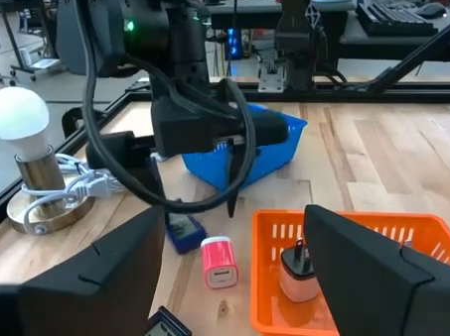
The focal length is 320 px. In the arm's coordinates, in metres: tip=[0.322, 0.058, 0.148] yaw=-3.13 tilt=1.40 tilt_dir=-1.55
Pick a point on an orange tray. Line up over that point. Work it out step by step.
Orange tray: pixel (438, 239)
Where the gripper would land: below the picture
Offset right in the picture ≈ 0.159 m
Offset up in the picture ≈ 0.098 m
Picture right, in the arm's axes = (cos(yaw), sin(yaw)) = (cos(-3.13), sin(-3.13)) = (-1.000, -0.012)
Picture up, in the arm's axes = (-sin(yaw), cos(yaw)) = (0.012, -1.000)
Move = offset right · picture right + offset up · picture up = 0.159 · (-1.000, -0.012) + 0.098 · (0.012, -1.000) = (-0.158, -0.100) m
New position = tip + move = (0.322, 0.058) + (-0.158, -0.100) = (0.164, -0.042) m
Length of the move = √((-0.158)² + (-0.100)²) = 0.187 m
Lined up to begin with (within 0.02 m)? 0.187 ≥ 0.02, so no
